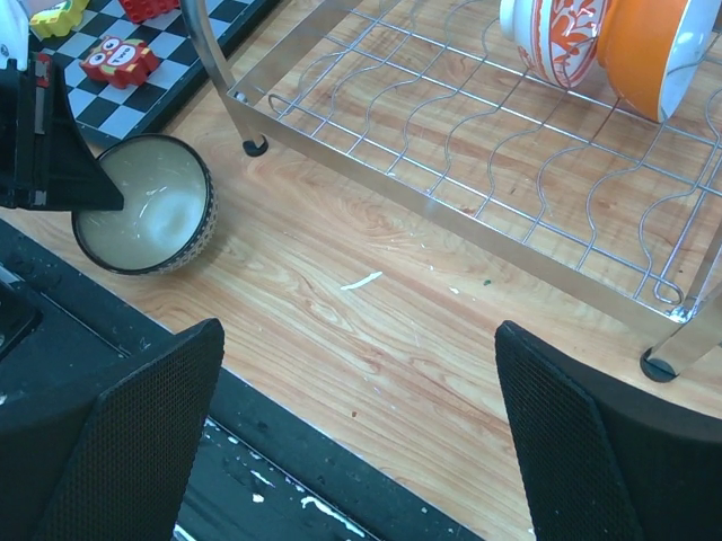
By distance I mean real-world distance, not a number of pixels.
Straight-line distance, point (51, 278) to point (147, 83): 22 cm.
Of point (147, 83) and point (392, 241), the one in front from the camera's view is point (392, 241).
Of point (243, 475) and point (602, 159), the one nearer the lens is point (243, 475).
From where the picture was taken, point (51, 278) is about 44 cm away.
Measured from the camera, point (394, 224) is 40 cm away.
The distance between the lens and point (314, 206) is 42 cm.
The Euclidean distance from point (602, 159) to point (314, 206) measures 25 cm.
